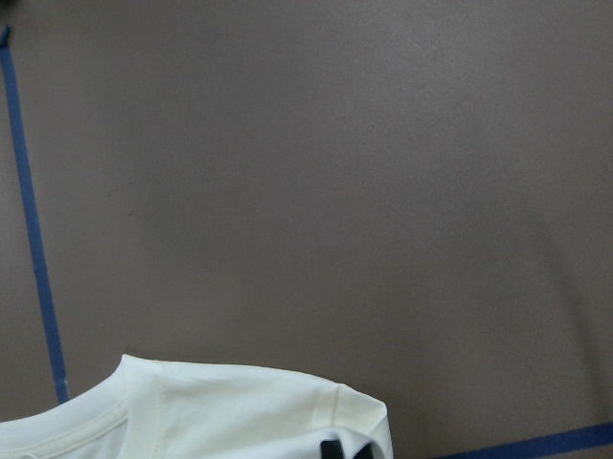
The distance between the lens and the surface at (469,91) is 253 millimeters.
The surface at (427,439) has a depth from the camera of 237 millimeters.
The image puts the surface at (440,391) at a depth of 239 millimeters.
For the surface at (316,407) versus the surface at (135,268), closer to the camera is the surface at (316,407).
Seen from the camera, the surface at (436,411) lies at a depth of 238 millimeters.
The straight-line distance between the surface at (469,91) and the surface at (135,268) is 232 millimeters.
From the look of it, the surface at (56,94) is 316 millimeters from the camera.
